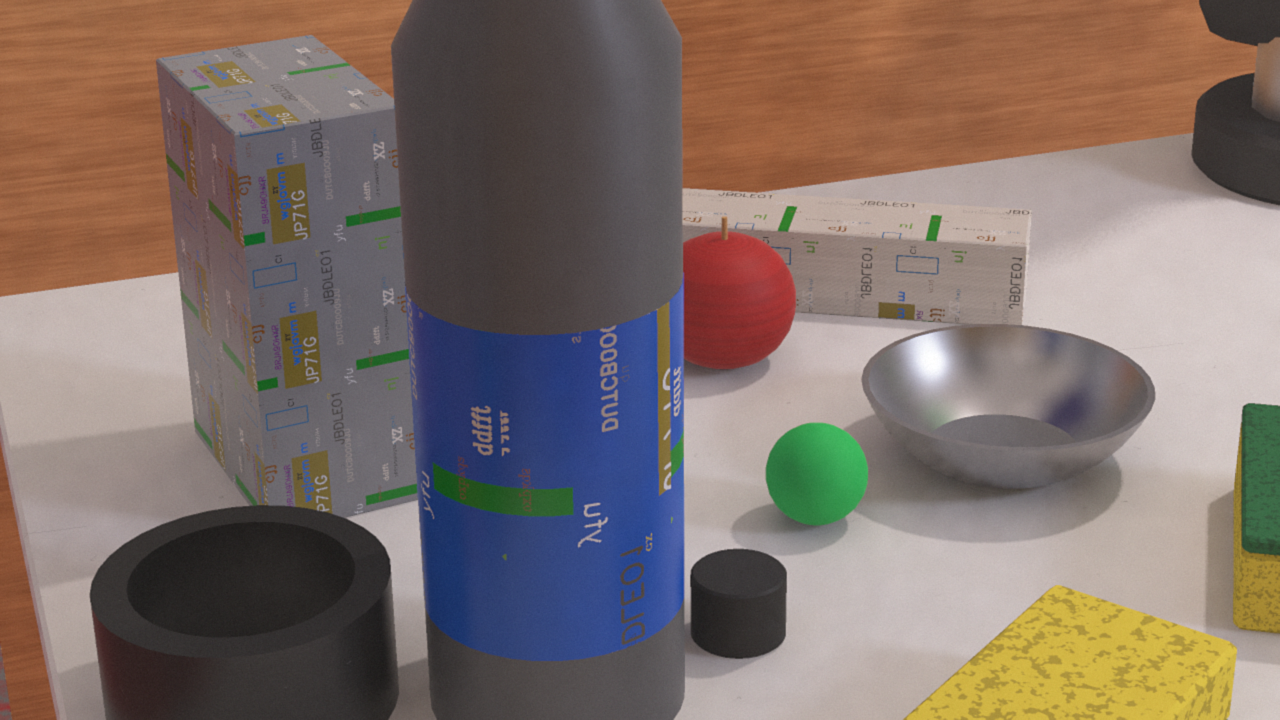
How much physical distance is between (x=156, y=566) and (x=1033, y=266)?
0.51 meters

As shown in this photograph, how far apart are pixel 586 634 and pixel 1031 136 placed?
34.13 inches

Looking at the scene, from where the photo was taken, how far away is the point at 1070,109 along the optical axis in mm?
1528

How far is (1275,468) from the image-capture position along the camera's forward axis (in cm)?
85.7

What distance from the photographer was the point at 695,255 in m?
1.00

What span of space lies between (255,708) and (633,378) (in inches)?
6.44

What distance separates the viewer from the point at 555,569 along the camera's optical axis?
72.7cm

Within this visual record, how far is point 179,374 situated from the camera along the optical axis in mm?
1032

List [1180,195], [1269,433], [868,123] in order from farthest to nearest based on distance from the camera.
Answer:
[868,123] → [1180,195] → [1269,433]

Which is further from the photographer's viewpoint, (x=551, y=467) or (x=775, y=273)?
(x=775, y=273)

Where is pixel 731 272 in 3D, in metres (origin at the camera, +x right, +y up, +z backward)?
(0.039, 0.038, -0.996)

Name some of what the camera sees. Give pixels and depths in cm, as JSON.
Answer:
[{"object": "ball", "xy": [816, 473], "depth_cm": 87.7}, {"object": "cylinder", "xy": [738, 603], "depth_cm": 80.4}]

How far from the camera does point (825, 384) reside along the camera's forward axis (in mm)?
1014

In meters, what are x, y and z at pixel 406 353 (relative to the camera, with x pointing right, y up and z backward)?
(-0.090, 0.003, -0.894)

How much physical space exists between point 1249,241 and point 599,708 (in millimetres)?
542

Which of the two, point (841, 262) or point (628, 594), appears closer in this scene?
point (628, 594)

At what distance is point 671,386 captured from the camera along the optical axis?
72.8 cm

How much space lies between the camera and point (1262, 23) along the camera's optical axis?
1194 millimetres
